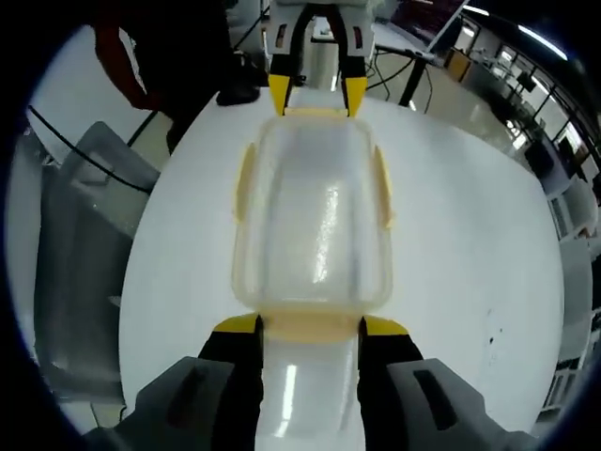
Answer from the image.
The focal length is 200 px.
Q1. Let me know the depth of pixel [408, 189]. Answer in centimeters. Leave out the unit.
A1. 27.0

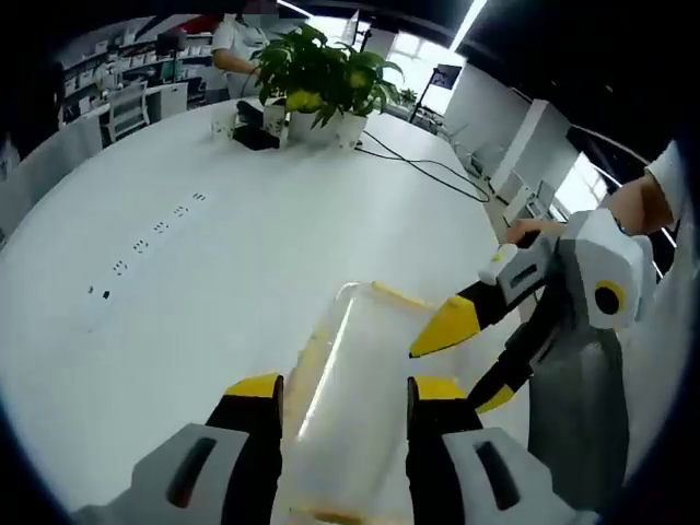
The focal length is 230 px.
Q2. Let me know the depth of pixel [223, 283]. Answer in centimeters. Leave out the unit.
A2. 22.8

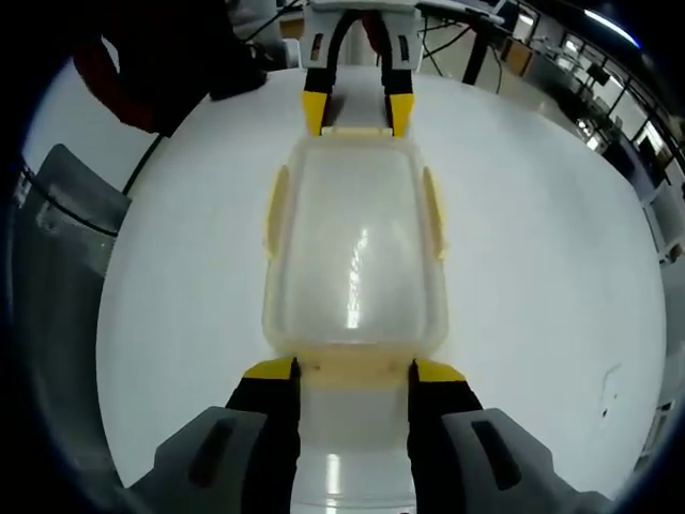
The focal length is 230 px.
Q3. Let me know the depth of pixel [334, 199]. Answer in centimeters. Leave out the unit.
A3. 15.6

